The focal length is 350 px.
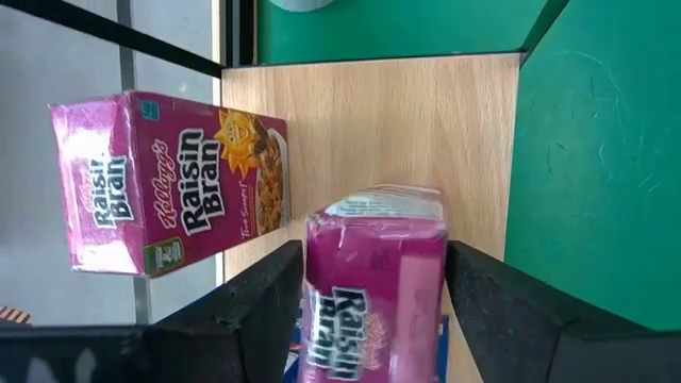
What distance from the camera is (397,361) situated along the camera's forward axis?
9.7 centimetres

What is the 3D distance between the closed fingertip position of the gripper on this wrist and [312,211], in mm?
131

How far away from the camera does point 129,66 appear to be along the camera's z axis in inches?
53.38

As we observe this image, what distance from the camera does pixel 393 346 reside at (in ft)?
0.316

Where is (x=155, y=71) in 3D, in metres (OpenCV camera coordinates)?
(-0.723, -0.474, 1.317)

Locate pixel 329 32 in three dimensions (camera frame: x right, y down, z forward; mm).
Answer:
(-11, -124, 263)

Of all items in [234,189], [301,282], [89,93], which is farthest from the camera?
[89,93]

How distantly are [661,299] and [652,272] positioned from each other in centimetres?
1.8

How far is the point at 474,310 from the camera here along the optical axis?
0.283 feet

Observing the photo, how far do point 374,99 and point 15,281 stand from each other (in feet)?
7.795

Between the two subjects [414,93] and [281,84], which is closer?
[414,93]

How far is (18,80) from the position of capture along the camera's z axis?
1574 mm

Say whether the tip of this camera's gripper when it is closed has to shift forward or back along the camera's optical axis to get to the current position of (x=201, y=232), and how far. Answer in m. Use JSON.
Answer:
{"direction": "forward", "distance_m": 0.049}

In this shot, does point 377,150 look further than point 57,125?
Yes

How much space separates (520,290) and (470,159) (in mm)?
142

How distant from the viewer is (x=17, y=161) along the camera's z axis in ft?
5.412

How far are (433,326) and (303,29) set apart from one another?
247 millimetres

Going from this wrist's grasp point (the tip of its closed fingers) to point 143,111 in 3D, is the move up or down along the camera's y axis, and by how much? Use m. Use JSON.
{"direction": "up", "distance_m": 0.051}

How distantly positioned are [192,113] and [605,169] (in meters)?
0.243

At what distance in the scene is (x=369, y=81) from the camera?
21.5 cm

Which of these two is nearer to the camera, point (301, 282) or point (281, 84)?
point (301, 282)

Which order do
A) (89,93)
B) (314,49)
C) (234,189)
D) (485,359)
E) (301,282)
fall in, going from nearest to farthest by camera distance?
(485,359) < (301,282) < (234,189) < (314,49) < (89,93)

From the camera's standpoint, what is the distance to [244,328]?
0.060 meters

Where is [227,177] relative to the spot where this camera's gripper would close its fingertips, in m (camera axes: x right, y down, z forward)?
(-0.070, -0.028, 0.066)

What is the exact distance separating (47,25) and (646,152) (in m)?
2.054

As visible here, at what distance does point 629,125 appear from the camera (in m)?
0.210

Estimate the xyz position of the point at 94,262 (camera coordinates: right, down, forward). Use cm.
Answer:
(-10.1, 2.7, 13.7)
